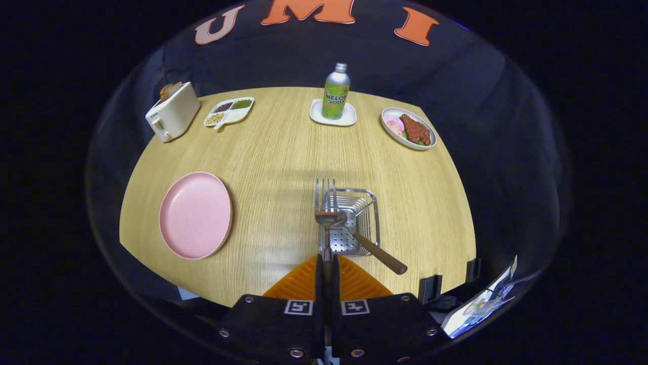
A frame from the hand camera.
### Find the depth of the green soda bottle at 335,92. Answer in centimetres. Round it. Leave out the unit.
33

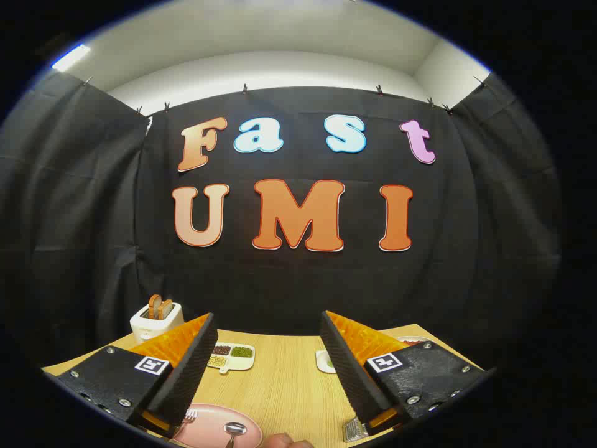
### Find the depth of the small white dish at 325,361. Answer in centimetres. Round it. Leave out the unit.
46

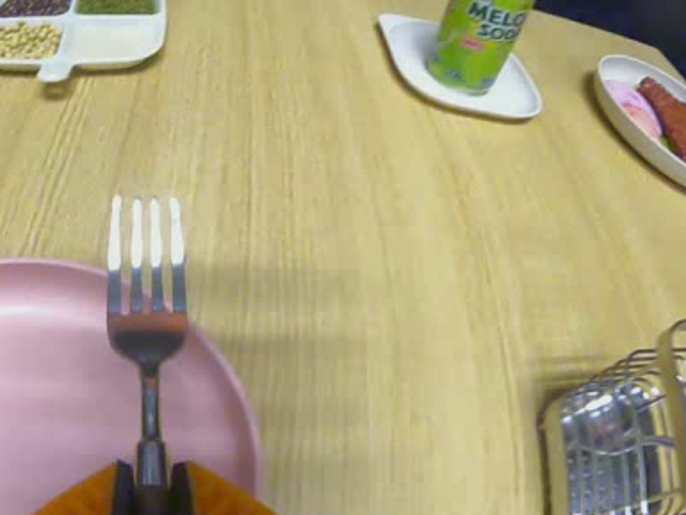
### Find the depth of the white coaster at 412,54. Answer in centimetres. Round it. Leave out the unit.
48

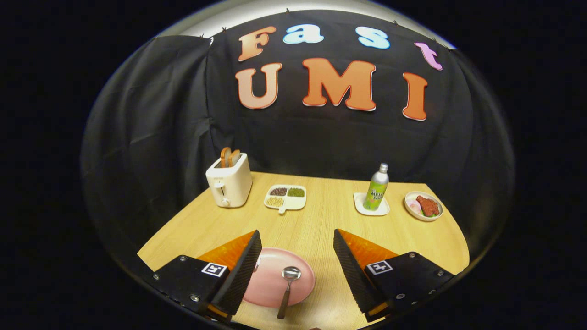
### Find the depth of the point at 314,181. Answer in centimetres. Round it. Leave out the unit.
69

